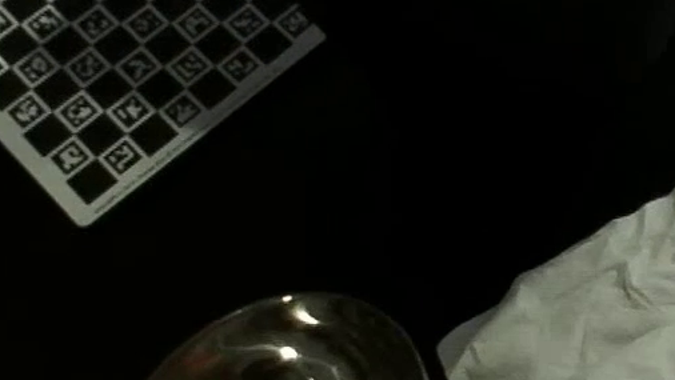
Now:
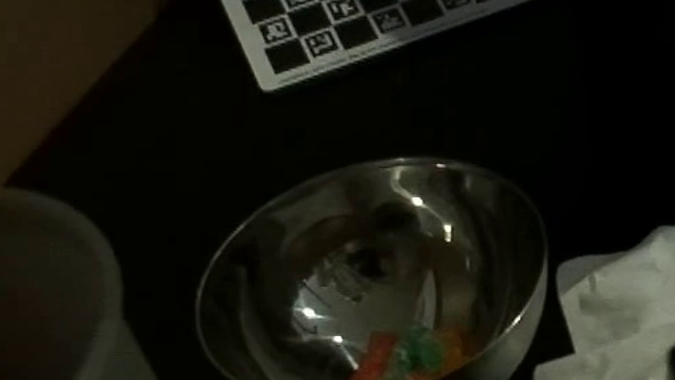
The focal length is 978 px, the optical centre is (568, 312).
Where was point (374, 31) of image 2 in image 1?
[171, 127]
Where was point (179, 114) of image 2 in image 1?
[2, 275]
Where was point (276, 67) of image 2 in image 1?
[85, 197]
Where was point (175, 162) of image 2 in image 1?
[18, 331]
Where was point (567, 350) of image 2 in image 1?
out of view
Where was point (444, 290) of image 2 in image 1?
out of view
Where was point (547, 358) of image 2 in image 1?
out of view
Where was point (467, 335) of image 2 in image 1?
out of view
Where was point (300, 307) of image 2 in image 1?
out of view
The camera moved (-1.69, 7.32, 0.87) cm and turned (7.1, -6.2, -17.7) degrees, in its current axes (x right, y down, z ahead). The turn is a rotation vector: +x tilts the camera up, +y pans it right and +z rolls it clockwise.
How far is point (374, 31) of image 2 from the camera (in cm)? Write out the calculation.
Match in image 1: (171, 127)
Lens distortion: small
With the camera's turn undone = (171, 127) rotated by (-7.1, 6.2, 17.7) degrees = (347, 163)
Parallax in y = 163 - 31 = 132 px
Pixels from centre = 163 - 312 = -149 px
Depth = (focal length × move down - pixels from centre × move ahead) / parallax = (978 × 7.32 - (-149) × 0.87) / 132 = (7158.96 - (-129.63)) / 132 = 7288.59 / 132 = 55.2 cm
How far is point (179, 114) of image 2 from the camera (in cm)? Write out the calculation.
Match in image 1: (2, 275)
Lens distortion: small
With the camera's turn undone = (2, 275) rotated by (-7.1, 6.2, 17.7) degrees = (155, 248)
Parallax in y = 248 - 114 = 134 px
Pixels from centre = 248 - 312 = -64 px
Depth = (focal length × move down - pixels from centre × move ahead) / parallax = (978 × 7.32 - (-64) × 0.87) / 134 = (7158.96 - (-55.68)) / 134 = 7214.64 / 134 = 53.8 cm
